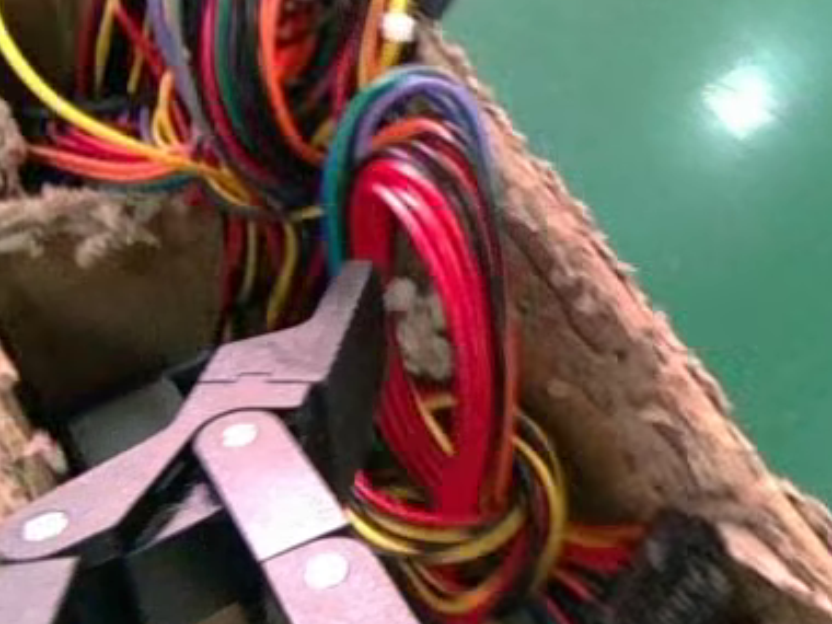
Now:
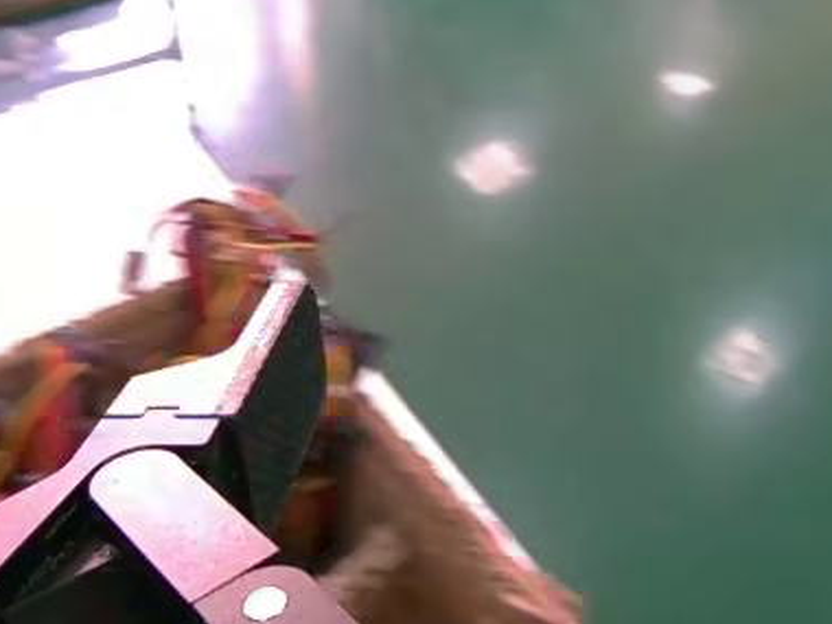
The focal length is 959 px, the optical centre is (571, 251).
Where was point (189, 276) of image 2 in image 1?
out of view
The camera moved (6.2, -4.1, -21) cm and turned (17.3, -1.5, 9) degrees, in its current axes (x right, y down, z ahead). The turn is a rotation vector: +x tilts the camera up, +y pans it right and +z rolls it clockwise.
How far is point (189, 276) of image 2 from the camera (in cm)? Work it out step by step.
In image 1: out of view, so can't triangulate
Estimated depth: about 45.8 cm
